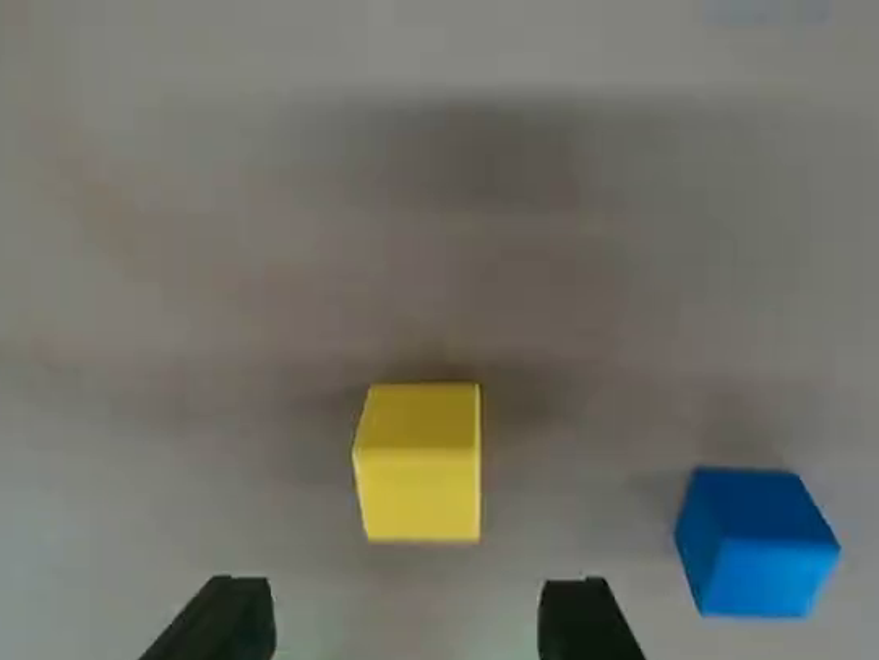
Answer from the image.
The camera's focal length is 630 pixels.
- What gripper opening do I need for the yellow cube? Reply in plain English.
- Something like 5.0 cm.
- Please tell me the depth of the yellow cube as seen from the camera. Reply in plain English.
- About 24.2 cm.
